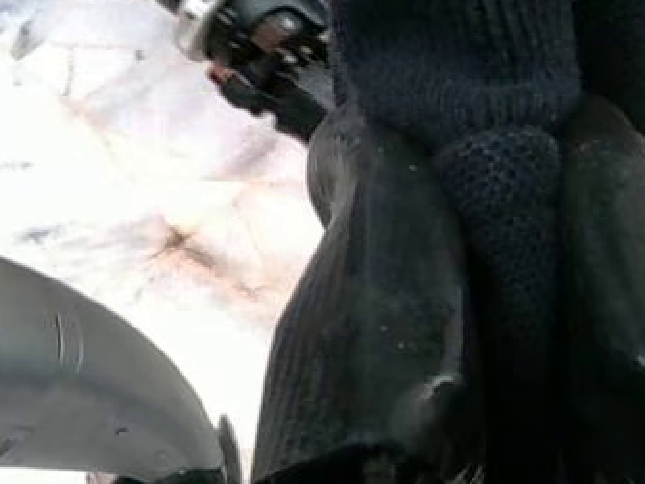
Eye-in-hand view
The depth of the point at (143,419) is 48.1 cm.
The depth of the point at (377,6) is 7.7 cm.
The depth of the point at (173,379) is 51.4 cm.
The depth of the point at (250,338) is 103.6 cm.
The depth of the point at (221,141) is 125.2 cm.
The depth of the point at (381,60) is 7.9 cm.
